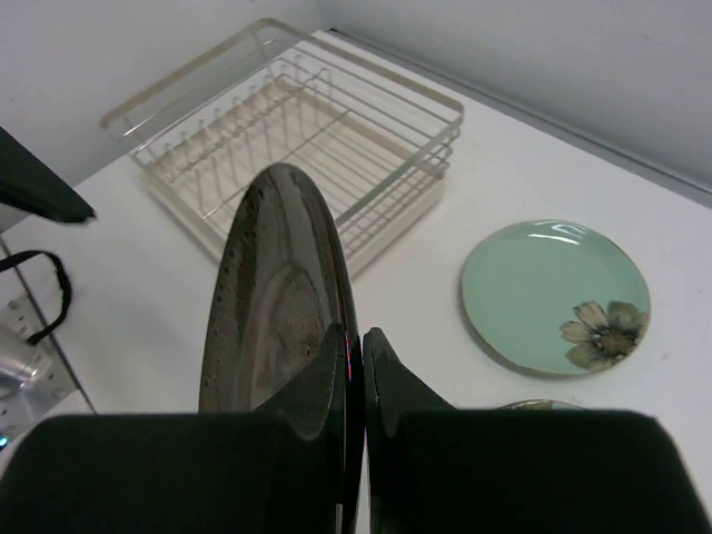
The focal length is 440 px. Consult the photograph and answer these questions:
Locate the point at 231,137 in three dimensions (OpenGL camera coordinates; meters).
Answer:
(-0.209, 0.214, -0.690)

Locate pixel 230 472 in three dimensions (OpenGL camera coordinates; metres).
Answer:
(-0.011, -0.016, -0.035)

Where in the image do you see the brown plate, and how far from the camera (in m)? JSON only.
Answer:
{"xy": [273, 289], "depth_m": 0.215}

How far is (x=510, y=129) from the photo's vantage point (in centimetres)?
65.9

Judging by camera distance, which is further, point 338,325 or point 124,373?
point 124,373

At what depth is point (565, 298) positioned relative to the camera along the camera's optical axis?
486 millimetres

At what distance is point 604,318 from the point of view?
467 mm

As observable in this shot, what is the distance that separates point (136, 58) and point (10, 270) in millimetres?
425

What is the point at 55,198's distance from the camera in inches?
5.64

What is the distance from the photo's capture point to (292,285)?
7.83 inches

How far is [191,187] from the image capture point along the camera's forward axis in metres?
0.651

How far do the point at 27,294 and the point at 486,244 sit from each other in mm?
634

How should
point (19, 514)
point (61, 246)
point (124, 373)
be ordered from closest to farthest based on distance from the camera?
point (19, 514) → point (124, 373) → point (61, 246)

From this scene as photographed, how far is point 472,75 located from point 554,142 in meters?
0.226

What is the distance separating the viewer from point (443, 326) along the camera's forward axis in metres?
0.496

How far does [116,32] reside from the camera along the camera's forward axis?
2.432 ft

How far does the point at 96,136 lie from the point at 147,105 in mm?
199

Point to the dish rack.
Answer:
(401, 196)

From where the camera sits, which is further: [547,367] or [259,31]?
[259,31]
